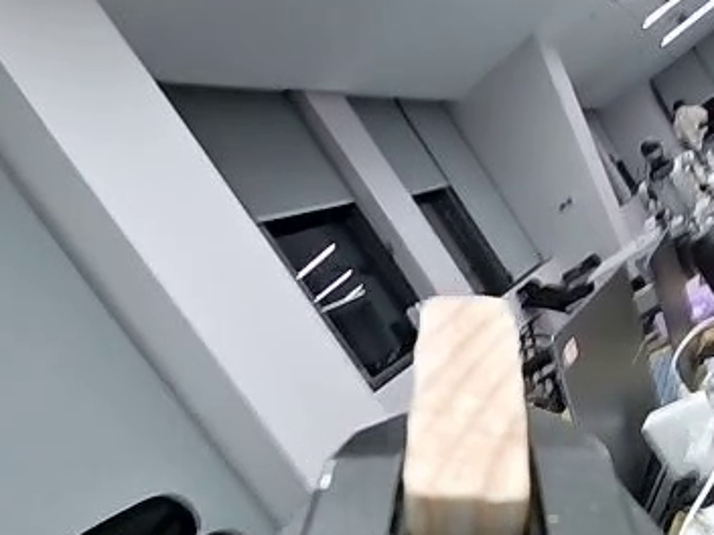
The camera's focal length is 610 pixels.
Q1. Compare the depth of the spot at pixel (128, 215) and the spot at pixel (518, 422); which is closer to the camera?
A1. The spot at pixel (518, 422)

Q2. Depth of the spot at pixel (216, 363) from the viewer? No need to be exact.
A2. 6 ft

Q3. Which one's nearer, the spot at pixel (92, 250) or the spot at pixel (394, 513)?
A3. The spot at pixel (394, 513)

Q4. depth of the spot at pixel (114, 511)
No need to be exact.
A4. 5 ft

